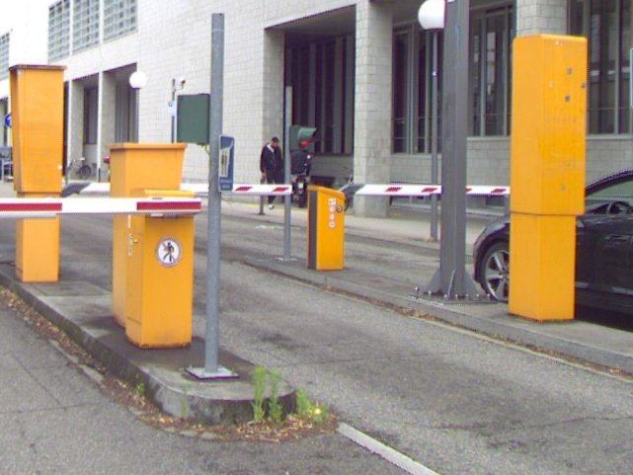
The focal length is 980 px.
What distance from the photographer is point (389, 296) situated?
32.0ft

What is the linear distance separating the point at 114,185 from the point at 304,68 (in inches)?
1073

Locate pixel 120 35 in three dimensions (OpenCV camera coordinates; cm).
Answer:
(-782, -787, 3869)

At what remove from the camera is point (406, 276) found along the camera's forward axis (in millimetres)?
12226

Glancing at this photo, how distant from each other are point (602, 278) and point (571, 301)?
60 cm

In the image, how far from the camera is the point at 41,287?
347 inches

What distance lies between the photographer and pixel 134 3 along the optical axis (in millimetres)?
38253

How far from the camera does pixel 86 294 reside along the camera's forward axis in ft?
28.2

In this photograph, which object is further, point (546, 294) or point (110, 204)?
point (546, 294)

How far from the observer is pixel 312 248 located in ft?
37.9

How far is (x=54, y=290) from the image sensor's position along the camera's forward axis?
8.77m

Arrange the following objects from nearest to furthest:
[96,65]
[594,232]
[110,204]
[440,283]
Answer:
[110,204] < [594,232] < [440,283] < [96,65]

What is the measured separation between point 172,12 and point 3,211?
2877 cm

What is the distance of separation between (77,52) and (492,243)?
37777 mm

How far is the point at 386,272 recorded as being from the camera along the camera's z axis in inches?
491

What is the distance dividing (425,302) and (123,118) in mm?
39911

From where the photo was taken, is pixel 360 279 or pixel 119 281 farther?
pixel 360 279

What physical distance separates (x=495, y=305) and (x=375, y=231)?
950 cm

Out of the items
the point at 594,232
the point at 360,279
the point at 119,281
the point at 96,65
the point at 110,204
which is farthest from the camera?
the point at 96,65

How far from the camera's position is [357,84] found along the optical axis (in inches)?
897

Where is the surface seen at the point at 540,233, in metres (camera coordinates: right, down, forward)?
(1.72, -0.05, 8.47)

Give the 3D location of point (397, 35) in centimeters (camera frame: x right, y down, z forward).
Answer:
(211, -525, 2713)
